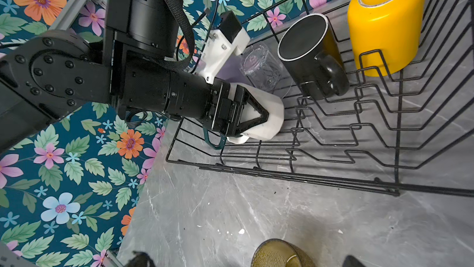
1. Explaining to a person looking back at the camera: is the glossy black mug at pixel (308, 47) on their left or right relative to the yellow mug at pixel (385, 10)?
right
2. Claim one: the yellow mug at pixel (385, 10) sits left of the glossy black mug at pixel (308, 47). Claim two: the yellow mug at pixel (385, 10) sits right of the glossy black mug at pixel (308, 47). Which claim is false, the first claim or the second claim?
the first claim
3. Where should a robot be, left or right of the dish rack at pixel (393, 138), to push it away from the side edge of the picture it's nearest?
right
